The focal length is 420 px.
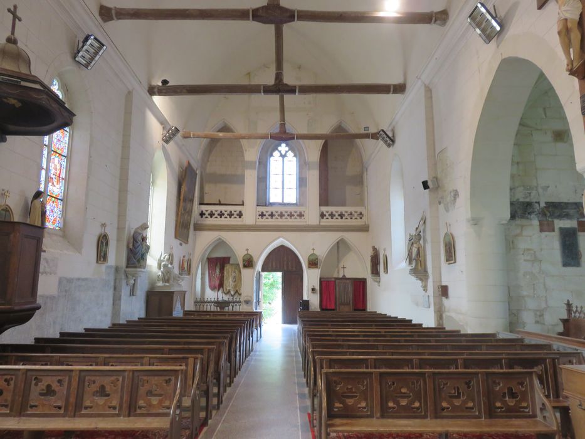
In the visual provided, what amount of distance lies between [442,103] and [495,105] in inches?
78.7

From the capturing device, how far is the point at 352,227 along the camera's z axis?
649 inches

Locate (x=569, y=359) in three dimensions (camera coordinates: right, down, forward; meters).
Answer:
(2.98, 1.51, 4.52)

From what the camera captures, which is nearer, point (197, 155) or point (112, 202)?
point (112, 202)

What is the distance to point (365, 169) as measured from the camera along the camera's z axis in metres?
17.2

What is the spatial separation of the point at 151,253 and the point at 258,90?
17.7 feet

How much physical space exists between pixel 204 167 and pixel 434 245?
38.3 feet

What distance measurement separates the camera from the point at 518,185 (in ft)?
25.0

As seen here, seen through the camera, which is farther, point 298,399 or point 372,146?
point 372,146

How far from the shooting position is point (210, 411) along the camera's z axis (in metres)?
4.48

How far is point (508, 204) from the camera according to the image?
7.16 meters

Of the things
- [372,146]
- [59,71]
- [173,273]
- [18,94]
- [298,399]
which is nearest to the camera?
[18,94]

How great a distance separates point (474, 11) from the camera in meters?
6.36

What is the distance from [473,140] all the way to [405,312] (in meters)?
5.44

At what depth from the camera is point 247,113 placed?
16859 mm

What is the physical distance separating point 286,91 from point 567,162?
6.35m

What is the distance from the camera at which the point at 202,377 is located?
4.45 meters

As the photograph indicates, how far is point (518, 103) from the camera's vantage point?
6.65 metres

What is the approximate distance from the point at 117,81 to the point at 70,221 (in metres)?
3.34

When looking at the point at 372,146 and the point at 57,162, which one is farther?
the point at 372,146

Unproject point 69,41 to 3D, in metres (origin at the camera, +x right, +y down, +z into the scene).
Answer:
(-3.77, -3.02, 7.09)

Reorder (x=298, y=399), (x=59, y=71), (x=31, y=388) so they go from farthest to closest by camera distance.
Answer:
1. (x=59, y=71)
2. (x=298, y=399)
3. (x=31, y=388)

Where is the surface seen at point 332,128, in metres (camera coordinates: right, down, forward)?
(1.59, -3.66, 16.81)
